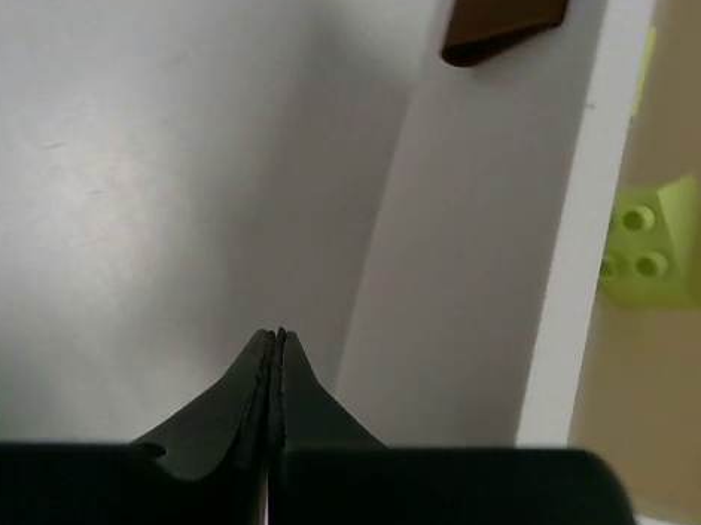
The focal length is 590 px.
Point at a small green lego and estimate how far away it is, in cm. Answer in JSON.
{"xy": [661, 263], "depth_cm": 18.7}
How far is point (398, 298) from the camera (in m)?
0.166
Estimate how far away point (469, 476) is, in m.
0.033
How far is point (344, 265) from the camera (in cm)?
35.2
